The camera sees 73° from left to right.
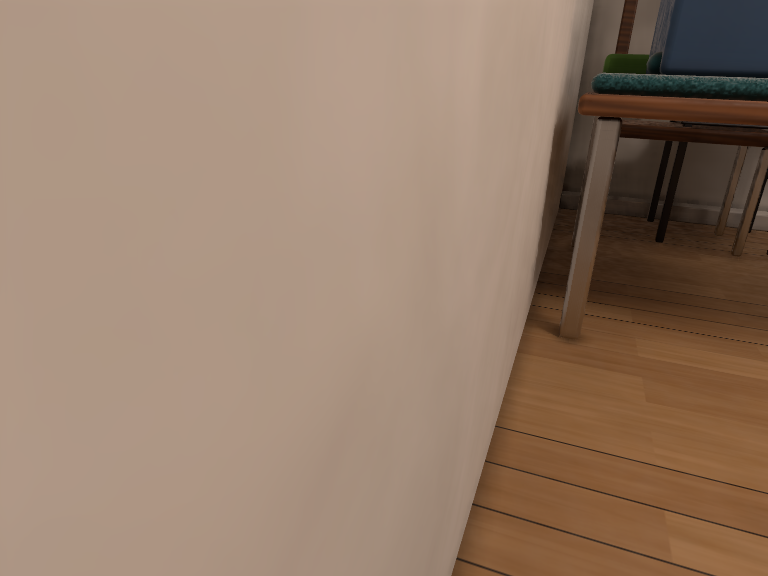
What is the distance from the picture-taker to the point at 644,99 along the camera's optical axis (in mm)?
1218

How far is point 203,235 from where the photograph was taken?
0.395 ft

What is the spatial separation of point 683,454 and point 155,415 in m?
1.190

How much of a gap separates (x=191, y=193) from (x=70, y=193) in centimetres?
3.0

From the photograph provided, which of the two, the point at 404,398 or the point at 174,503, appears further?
the point at 404,398

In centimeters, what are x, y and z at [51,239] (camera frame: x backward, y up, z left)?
(-8.5, 0.8, 5.4)

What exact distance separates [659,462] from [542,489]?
0.270 metres

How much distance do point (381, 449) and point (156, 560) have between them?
18.1 centimetres

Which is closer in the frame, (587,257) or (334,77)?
(334,77)

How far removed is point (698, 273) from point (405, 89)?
2.279 m

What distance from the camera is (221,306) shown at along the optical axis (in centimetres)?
13.2

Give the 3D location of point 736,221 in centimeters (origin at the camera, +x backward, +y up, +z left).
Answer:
(-285.1, 36.4, -193.0)

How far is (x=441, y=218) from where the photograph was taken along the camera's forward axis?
340 millimetres

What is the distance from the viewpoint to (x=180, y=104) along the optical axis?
0.351 feet

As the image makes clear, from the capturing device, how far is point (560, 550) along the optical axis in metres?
0.826

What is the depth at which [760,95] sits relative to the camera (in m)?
1.195

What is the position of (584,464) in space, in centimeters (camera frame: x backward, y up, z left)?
(-101.7, -34.5, -39.2)

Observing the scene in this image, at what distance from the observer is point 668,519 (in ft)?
2.936

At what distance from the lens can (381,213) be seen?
231 mm

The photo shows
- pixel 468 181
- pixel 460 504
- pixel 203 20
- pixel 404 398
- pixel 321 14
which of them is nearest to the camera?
pixel 203 20

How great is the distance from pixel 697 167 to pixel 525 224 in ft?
8.284

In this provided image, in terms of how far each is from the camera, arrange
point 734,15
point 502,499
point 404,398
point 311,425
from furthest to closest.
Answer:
point 734,15 > point 502,499 > point 404,398 > point 311,425

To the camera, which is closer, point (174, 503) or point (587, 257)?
point (174, 503)
